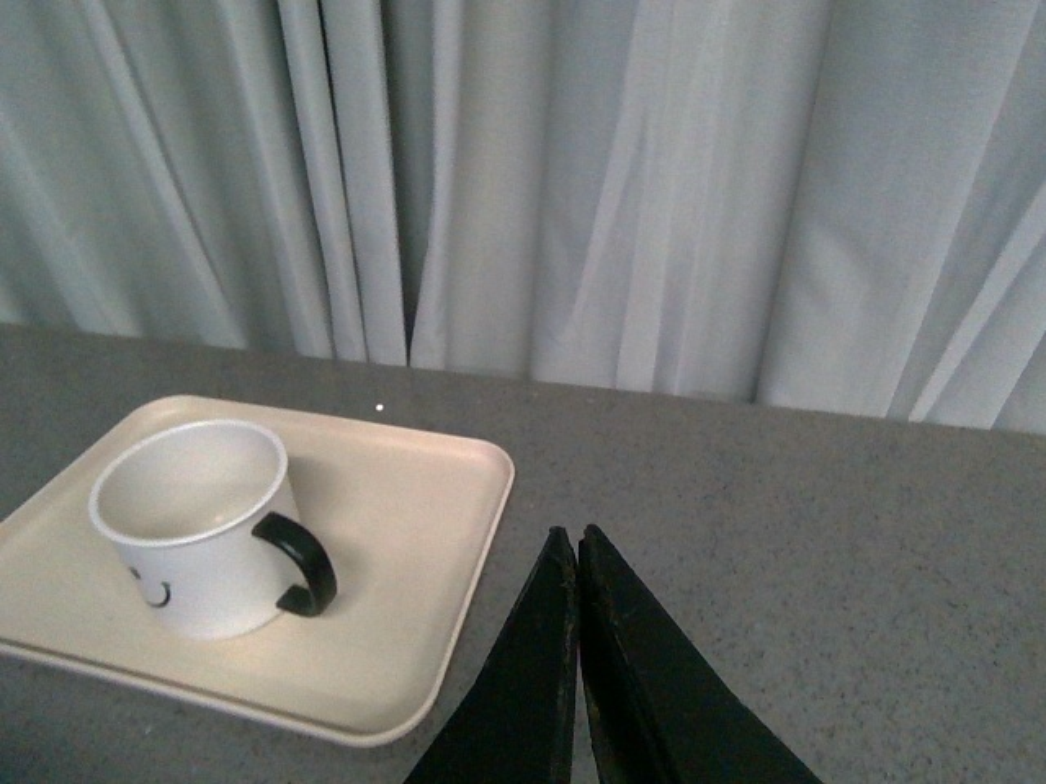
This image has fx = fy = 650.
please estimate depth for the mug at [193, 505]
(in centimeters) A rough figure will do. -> 38 centimeters
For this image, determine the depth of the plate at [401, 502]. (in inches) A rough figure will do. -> 18 inches
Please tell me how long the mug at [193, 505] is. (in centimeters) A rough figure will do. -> 12 centimeters
